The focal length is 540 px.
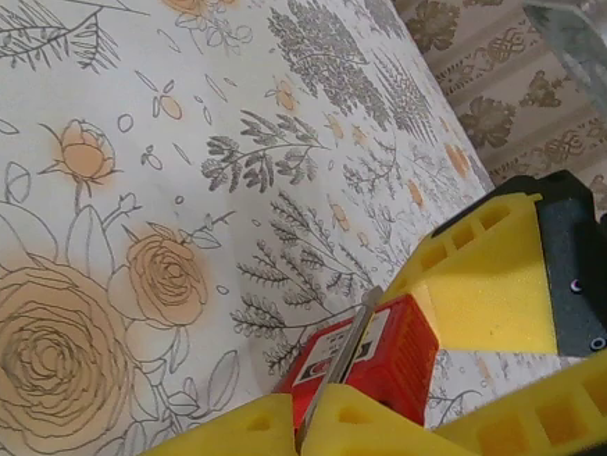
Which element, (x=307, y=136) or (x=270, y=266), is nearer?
(x=270, y=266)

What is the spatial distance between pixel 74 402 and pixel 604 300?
0.518ft

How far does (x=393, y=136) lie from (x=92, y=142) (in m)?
0.274

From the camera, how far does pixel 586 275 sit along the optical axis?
17.1 cm

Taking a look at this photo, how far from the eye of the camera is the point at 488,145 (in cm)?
68.5

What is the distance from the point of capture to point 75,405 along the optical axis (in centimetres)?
10.7

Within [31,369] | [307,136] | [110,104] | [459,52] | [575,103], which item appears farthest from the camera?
[459,52]

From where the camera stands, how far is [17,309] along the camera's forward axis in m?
0.106

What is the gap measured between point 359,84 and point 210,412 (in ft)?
0.935

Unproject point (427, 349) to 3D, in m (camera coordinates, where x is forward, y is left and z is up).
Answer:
(0.161, -0.036, -0.036)

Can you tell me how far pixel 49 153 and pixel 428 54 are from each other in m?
0.639

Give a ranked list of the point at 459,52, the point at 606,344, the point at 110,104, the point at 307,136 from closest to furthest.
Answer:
the point at 110,104
the point at 606,344
the point at 307,136
the point at 459,52

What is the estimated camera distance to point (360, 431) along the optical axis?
7.6 centimetres

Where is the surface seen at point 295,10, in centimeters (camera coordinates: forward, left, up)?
(33.5, 0.5, 13.5)

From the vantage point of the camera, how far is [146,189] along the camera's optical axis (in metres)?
0.152

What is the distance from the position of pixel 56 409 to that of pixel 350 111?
263 mm

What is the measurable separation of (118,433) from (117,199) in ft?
0.194

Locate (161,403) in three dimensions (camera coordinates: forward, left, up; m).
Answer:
(0.124, 0.033, -0.041)

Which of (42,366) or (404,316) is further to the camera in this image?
(404,316)

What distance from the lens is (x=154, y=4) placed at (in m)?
0.201

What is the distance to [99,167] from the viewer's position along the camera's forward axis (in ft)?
0.464

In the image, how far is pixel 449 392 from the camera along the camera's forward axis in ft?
0.857

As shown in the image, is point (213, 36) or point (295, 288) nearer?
point (295, 288)
